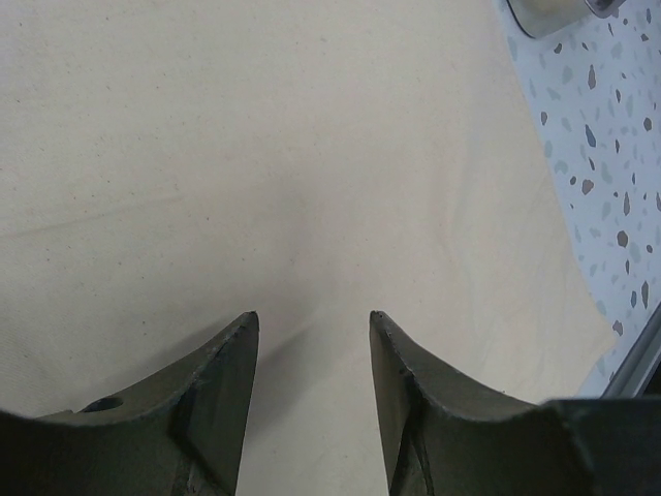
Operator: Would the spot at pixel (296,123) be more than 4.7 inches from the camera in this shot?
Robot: yes
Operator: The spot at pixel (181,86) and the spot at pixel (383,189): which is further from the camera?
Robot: My answer is the spot at pixel (383,189).
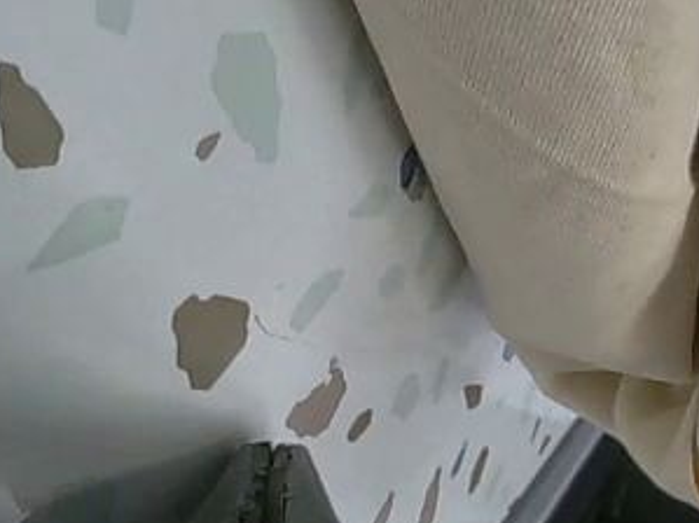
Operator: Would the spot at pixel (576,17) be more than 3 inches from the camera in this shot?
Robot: yes
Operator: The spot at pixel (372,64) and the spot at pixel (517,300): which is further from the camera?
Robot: My answer is the spot at pixel (517,300).
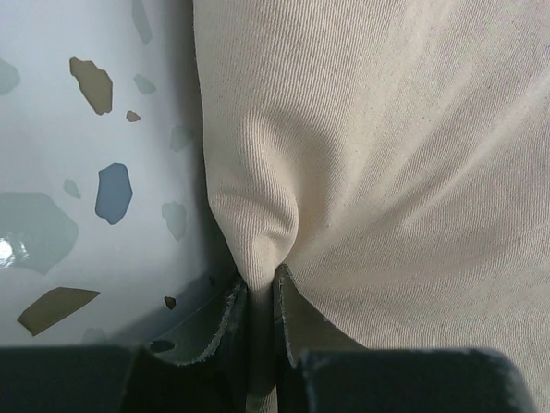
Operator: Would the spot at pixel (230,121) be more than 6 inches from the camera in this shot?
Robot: no
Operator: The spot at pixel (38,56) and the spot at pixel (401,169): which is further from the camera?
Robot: My answer is the spot at pixel (401,169).
